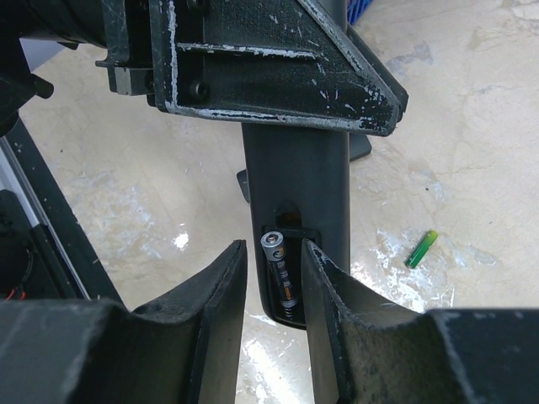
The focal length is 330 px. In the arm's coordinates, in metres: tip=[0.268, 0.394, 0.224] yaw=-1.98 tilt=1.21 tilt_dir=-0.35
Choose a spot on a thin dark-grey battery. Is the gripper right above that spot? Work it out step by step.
Thin dark-grey battery: at (278, 273)
Where the gripper would land: (273, 246)
Gap right in the picture ≈ 0.002 m
Gap up in the picture ≈ -0.011 m
Picture right, in the arm's axes = (cos(yaw), sin(yaw)) = (cos(-1.98), sin(-1.98)) = (-0.398, -0.917)
Picture up, in the arm's axes = (-sin(yaw), cos(yaw)) = (0.917, -0.398)
Move = gap right · picture right + gap up · picture up = 0.002 · (-0.398, -0.917) + (-0.011) · (0.917, -0.398) = (-0.011, 0.003) m
New position = tip + move = (0.268, 0.394) + (-0.011, 0.003) = (0.257, 0.397) m
Distance to move = √((-0.011)² + 0.003²) = 0.011 m
Lined up (within 0.02 m)? 0.011 < 0.02, so yes
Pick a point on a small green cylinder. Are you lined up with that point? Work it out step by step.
Small green cylinder: at (421, 249)
Where the gripper would land: (273, 246)
Gap right in the picture ≈ 0.118 m
Gap up in the picture ≈ 0.034 m
Picture right, in the arm's axes = (cos(yaw), sin(yaw)) = (cos(-1.98), sin(-1.98)) = (-0.398, -0.917)
Picture up, in the arm's axes = (-sin(yaw), cos(yaw)) = (0.917, -0.398)
Move = gap right · picture right + gap up · picture up = 0.118 · (-0.398, -0.917) + 0.034 · (0.917, -0.398) = (-0.016, -0.122) m
New position = tip + move = (0.268, 0.394) + (-0.016, -0.122) = (0.252, 0.272) m
Distance to move = √((-0.016)² + (-0.122)²) = 0.123 m
Lined up (within 0.02 m)? 0.123 ≥ 0.02, so no
